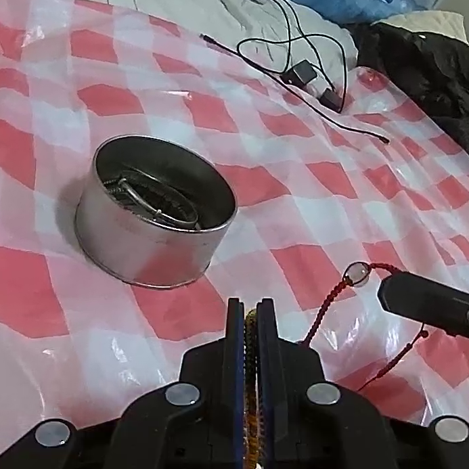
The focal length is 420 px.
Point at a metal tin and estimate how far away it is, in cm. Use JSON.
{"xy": [138, 222], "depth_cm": 22.2}
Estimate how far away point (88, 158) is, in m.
0.30
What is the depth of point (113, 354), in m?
0.19
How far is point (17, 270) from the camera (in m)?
0.19
